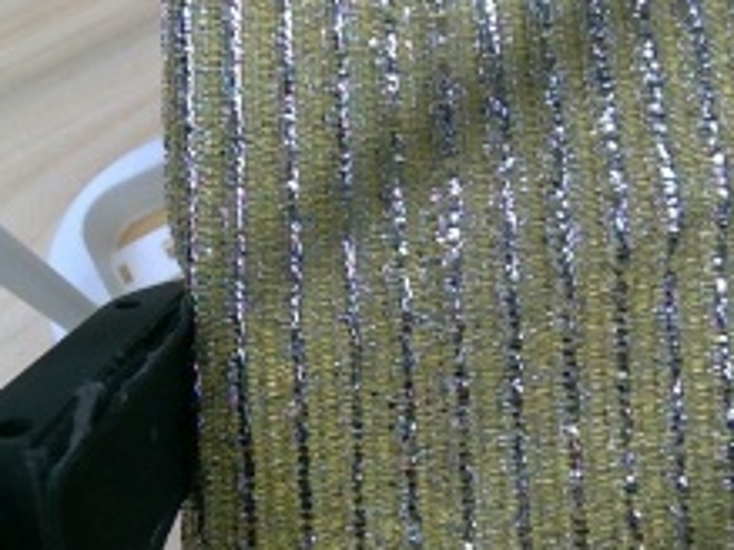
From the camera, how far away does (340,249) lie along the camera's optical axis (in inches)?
3.25

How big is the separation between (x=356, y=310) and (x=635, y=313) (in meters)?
0.031

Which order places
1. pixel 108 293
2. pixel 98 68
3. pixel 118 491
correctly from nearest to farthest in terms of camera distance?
pixel 118 491 → pixel 108 293 → pixel 98 68

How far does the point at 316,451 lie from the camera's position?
0.264ft

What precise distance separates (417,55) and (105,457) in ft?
0.175

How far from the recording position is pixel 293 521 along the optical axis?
0.080 metres

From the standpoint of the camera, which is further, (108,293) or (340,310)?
(108,293)

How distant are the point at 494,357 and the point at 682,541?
2.9 cm

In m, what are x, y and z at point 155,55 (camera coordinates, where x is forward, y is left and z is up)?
(0.211, 0.058, 0.061)

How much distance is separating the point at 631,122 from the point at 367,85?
30 millimetres

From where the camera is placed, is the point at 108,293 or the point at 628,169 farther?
the point at 108,293

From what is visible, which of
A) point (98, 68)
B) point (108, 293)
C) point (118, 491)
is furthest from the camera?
point (98, 68)

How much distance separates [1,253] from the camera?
12.3 cm

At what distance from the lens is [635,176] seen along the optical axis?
0.079 m

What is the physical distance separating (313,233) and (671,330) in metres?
0.041

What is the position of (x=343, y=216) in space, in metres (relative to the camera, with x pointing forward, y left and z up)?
(0.083, 0.002, 0.007)

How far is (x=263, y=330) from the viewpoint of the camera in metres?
0.083

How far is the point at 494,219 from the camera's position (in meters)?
0.081

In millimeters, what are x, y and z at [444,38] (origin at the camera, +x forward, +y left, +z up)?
(84, -9, 27)

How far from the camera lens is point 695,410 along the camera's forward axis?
0.076m

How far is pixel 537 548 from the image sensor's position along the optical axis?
0.077m
